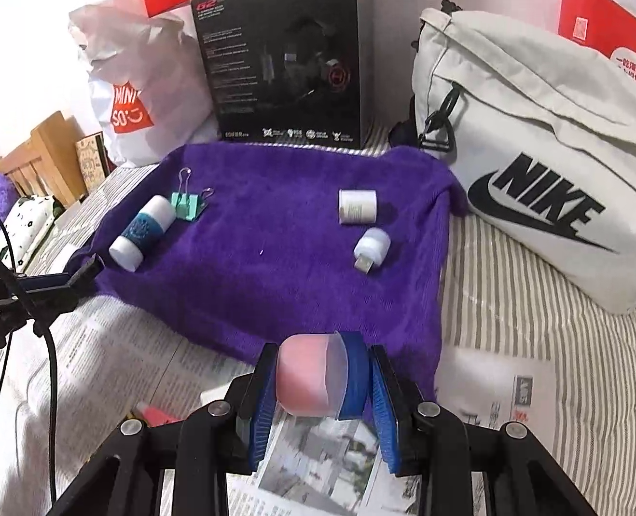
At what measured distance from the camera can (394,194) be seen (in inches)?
10.56

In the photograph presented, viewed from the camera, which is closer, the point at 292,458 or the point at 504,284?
the point at 292,458

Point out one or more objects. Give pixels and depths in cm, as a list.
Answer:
- green binder clip (182, 203): 29.0 cm
- blue label (140, 234): 24.4 cm
- white roll (357, 205): 24.3 cm
- small white USB plug (371, 250): 21.4 cm

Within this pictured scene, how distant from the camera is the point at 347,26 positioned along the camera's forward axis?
9.55 inches

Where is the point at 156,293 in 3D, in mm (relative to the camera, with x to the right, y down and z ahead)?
(-118, 24, 192)

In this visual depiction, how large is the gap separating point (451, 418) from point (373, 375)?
3.9 centimetres

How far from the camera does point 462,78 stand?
0.20m

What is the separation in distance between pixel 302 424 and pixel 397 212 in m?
0.19

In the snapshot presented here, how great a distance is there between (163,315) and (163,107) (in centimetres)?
29.6

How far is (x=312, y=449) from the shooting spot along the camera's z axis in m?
0.15

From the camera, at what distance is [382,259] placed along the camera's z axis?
0.710ft

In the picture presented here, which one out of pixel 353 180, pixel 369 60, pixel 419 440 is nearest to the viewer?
pixel 419 440

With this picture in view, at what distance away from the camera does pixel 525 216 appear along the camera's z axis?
0.20m

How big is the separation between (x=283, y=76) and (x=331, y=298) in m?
0.27

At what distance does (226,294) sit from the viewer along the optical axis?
0.734 feet

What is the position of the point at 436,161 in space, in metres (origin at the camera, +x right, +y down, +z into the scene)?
(0.108, -0.089, 0.247)

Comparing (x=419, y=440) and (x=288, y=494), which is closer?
(x=419, y=440)

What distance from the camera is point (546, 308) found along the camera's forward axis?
189 millimetres
